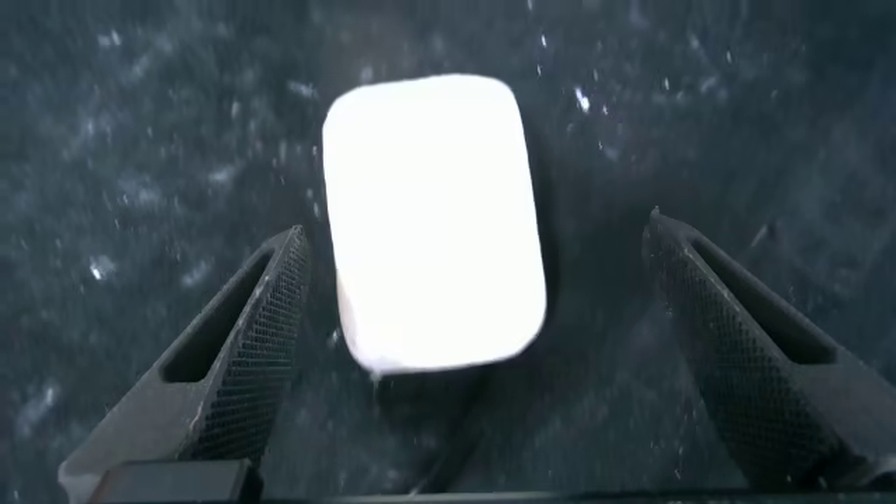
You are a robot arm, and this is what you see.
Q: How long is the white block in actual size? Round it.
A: Around 3 inches
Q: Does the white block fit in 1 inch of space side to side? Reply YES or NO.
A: NO
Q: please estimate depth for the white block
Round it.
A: Around 5 inches
